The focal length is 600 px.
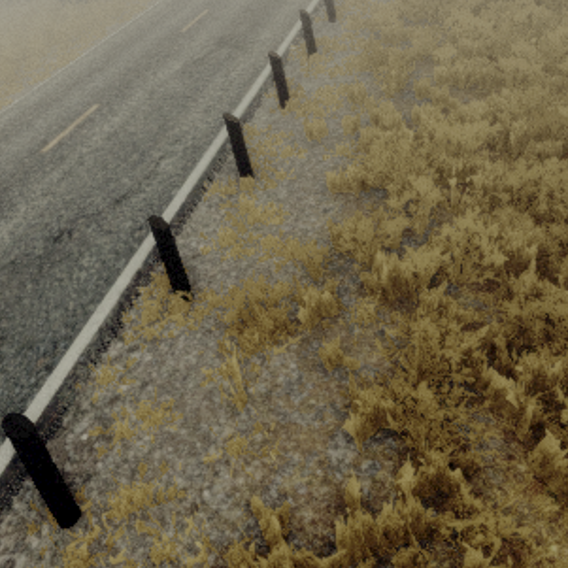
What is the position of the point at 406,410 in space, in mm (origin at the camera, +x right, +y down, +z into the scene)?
(799, 826, 4662)

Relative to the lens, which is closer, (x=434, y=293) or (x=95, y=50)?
(x=434, y=293)

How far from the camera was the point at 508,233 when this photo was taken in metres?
6.24

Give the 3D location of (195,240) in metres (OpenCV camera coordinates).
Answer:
(-1.14, -0.56, 7.60)

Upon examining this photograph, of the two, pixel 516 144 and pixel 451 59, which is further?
pixel 451 59

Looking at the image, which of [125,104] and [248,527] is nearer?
[248,527]

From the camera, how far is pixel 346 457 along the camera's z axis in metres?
4.92

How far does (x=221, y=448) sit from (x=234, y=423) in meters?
0.25

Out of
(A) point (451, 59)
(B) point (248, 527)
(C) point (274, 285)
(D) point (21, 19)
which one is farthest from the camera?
(D) point (21, 19)

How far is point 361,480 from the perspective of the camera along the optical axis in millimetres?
4757

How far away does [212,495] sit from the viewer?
483 centimetres

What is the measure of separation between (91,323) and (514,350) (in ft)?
13.0

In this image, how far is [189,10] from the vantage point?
60.3ft

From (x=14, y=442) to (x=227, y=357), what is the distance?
2179 millimetres

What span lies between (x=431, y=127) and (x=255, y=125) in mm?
3127

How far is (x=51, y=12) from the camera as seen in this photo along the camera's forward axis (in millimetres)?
26190

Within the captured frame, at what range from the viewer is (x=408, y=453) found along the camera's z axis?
451 cm

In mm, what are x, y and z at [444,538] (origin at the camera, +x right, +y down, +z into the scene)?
(905, 1476, 4240)

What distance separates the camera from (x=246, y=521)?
182 inches

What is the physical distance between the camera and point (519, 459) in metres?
4.87

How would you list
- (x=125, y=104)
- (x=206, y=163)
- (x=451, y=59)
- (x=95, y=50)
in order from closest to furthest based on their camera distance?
1. (x=206, y=163)
2. (x=451, y=59)
3. (x=125, y=104)
4. (x=95, y=50)

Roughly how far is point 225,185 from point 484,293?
12.1 feet

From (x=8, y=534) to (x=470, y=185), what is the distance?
5.90m
